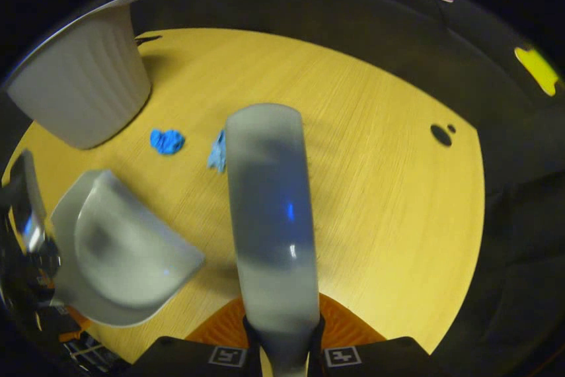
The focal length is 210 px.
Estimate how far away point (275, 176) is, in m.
0.086
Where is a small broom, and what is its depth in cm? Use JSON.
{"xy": [270, 211], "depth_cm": 8.4}
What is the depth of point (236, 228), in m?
0.089
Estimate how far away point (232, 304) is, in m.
0.113
